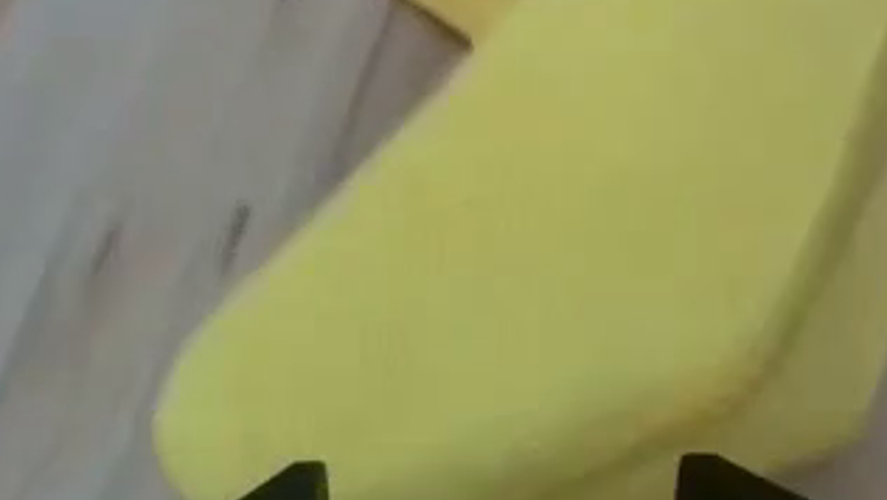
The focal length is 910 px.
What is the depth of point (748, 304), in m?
0.11
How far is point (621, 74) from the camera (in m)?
0.12
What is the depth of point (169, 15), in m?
0.21
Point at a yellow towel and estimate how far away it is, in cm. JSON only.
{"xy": [537, 318], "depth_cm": 11.9}
